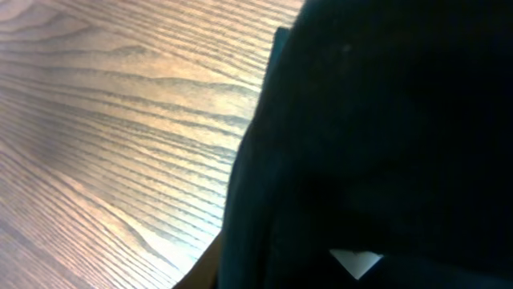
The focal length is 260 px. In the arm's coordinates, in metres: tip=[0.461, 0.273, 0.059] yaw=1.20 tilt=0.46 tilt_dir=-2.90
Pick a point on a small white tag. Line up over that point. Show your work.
Small white tag: at (357, 262)
Spot straight below the gripper: (283, 196)
Offset right in the picture ≈ 0.041 m
Offset up in the picture ≈ -0.029 m
Picture right, in the arm's axes = (cos(yaw), sin(yaw)) = (cos(1.20), sin(1.20)) = (0.362, 0.932)
Picture up, in the arm's axes = (-sin(yaw), cos(yaw)) = (-0.932, 0.362)
Move = offset right × picture right + offset up × picture up = 0.041 × (0.362, 0.932) + (-0.029) × (-0.932, 0.362) = (0.042, 0.028) m
Target = tip + move = (0.461, 0.273) + (0.042, 0.028) = (0.503, 0.301) m
Length of the move = √(0.042² + 0.028²) = 0.050 m
Lined up to begin with (within 0.02 m)? 0.050 ≥ 0.02, so no
